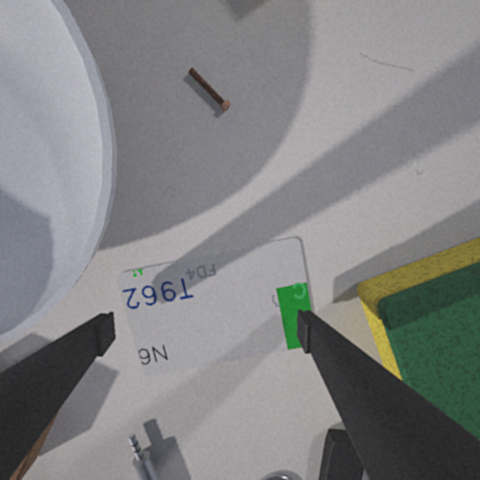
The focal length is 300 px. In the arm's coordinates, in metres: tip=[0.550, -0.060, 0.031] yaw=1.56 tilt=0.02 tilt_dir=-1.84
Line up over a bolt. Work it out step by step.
Bolt: pixel (210, 90)
Where the gripper would land: (208, 314)
Offset right in the picture ≈ 0.003 m
Offset up in the picture ≈ 0.099 m
Picture right, in the arm's axes = (cos(yaw), sin(yaw)) = (cos(1.56), sin(1.56)) = (0.011, 1.000)
Picture up, in the arm's axes = (-sin(yaw), cos(yaw)) = (-1.000, 0.011)
Move = offset right × picture right + offset up × picture up = 0.003 × (0.011, 1.000) + 0.099 × (-1.000, 0.011) = (-0.099, 0.004) m
Goal = tip + move = (0.550, -0.060) + (-0.099, 0.004) = (0.451, -0.056) m
Length of the move = √((-0.099)² + 0.004²) = 0.099 m
Lined up before the move (within 0.02 m)? 0.099 ≥ 0.02, so no
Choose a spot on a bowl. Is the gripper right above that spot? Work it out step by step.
Bowl: pixel (2, 169)
Where the gripper would land: (208, 314)
Offset right in the picture ≈ -0.086 m
Offset up in the picture ≈ 0.068 m
Picture right, in the arm's axes = (cos(yaw), sin(yaw)) = (cos(1.56), sin(1.56)) = (0.011, 1.000)
Picture up, in the arm's axes = (-sin(yaw), cos(yaw)) = (-1.000, 0.011)
Move = offset right × picture right + offset up × picture up = -0.086 × (0.011, 1.000) + 0.068 × (-1.000, 0.011) = (-0.069, -0.085) m
Goal = tip + move = (0.550, -0.060) + (-0.069, -0.085) = (0.481, -0.145) m
Length of the move = √((-0.069)² + (-0.085)²) = 0.109 m
Lined up (within 0.02 m)? 0.109 ≥ 0.02, so no
